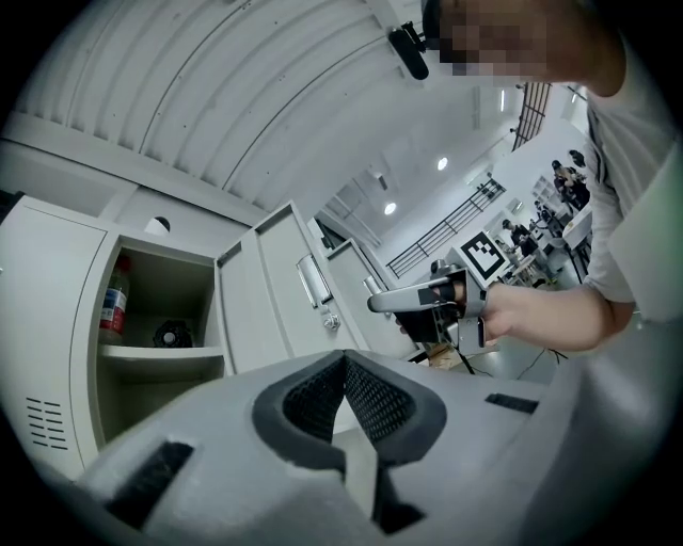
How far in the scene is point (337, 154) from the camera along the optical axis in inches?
46.98

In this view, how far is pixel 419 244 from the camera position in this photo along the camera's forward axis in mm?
5910

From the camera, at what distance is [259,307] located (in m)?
0.273

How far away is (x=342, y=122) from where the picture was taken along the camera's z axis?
3.335 ft

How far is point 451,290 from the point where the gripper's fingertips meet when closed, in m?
0.145

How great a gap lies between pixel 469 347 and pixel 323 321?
0.659ft

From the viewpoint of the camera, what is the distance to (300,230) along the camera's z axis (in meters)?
0.316

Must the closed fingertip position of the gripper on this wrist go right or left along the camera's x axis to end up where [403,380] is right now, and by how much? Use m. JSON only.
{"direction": "right", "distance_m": 0.021}

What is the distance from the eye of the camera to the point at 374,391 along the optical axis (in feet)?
0.231

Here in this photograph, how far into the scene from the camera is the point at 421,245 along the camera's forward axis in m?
5.879

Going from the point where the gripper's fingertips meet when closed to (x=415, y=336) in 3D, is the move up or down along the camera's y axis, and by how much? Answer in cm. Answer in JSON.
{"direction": "down", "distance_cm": 4.7}

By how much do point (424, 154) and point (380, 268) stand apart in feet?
13.866

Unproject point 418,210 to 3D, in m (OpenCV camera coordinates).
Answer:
(3.140, -2.454, 5.988)

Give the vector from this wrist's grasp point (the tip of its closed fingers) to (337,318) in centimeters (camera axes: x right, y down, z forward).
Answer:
(-1.4, 1.6, 11.8)

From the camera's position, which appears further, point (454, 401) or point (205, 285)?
point (205, 285)

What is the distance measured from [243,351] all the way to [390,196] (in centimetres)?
589.7

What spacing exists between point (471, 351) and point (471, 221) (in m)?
7.100

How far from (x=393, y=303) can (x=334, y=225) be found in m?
4.693

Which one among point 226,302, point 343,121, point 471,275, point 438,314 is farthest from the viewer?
point 343,121

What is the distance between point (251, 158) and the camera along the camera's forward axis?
0.984 metres

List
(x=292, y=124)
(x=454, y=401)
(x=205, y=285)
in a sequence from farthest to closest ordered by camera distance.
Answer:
(x=292, y=124) → (x=205, y=285) → (x=454, y=401)

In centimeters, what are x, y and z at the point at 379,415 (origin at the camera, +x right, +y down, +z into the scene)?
(1.9, 7.4, 6.4)

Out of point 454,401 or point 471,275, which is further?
point 471,275

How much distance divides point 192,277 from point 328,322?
423mm

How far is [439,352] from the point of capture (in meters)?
3.387

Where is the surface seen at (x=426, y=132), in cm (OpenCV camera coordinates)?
(250.5, -410.6, 357.1)

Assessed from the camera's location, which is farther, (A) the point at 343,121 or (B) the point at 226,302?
(A) the point at 343,121
